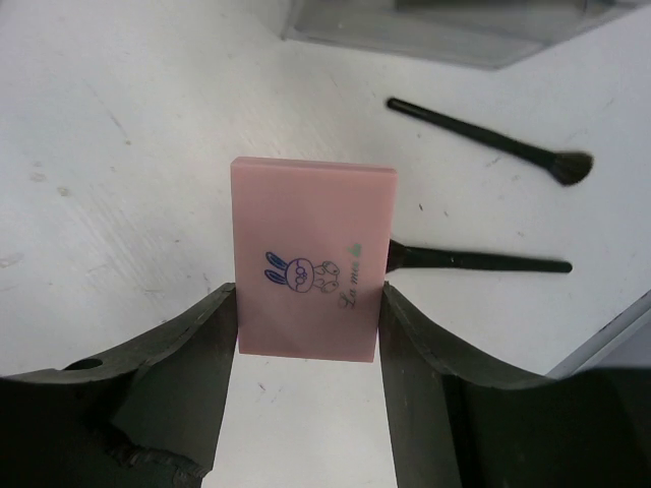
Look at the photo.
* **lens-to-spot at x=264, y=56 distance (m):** 0.255
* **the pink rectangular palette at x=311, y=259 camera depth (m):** 0.136
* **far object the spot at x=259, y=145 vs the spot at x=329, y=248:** spot at x=259, y=145
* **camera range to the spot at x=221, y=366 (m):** 0.119
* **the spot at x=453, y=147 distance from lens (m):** 0.295
